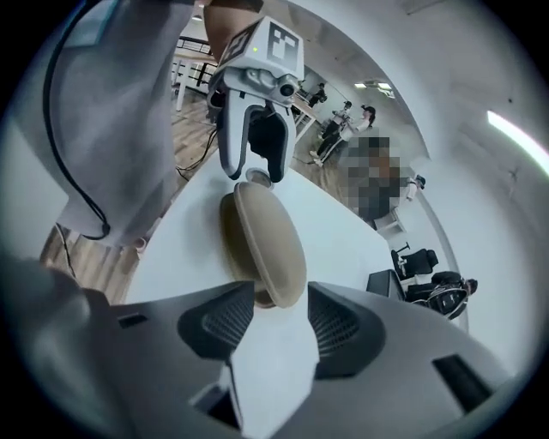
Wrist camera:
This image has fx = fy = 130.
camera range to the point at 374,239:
50.6 cm.
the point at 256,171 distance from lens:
29.1 cm.
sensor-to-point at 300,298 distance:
19.1 cm.
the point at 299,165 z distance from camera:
223.9 cm.
